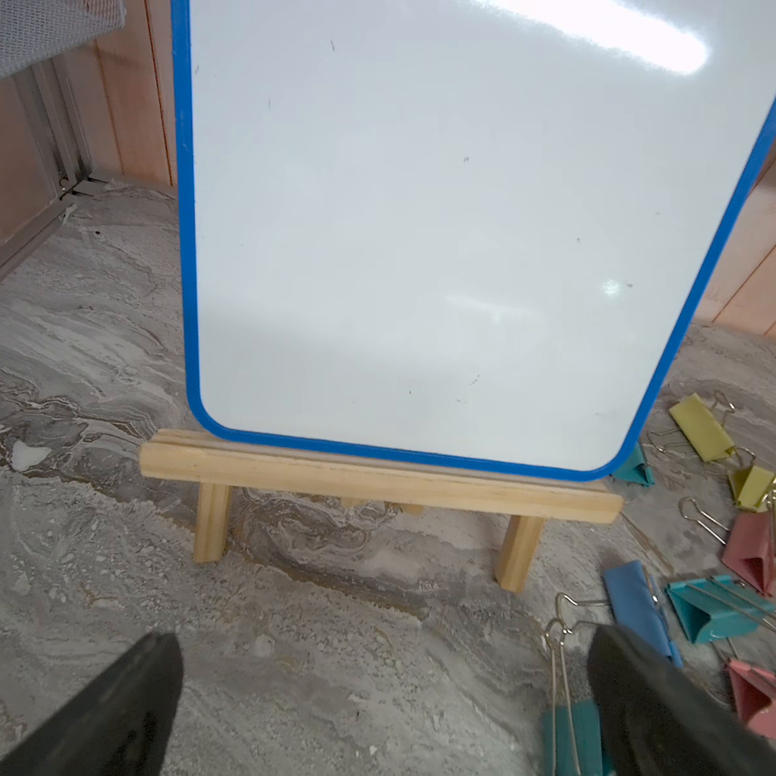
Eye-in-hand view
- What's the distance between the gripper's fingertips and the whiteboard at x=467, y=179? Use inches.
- ~5.6 in.
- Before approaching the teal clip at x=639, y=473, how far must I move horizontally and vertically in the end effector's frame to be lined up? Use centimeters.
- Right: 19.5 cm, down: 11.1 cm.
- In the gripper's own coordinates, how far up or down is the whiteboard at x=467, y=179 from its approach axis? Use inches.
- Up: 3.2 in.
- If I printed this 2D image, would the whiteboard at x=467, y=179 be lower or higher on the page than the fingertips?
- Higher.
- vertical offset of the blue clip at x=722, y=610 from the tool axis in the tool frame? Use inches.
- Down: 5.6 in.
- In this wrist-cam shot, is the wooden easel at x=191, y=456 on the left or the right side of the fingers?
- Left.
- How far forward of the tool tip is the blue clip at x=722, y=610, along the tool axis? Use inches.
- ~4.7 in.
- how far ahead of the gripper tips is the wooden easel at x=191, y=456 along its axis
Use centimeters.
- ~9.1 cm.
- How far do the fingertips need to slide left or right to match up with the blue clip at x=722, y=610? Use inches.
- Right: 8.1 in.
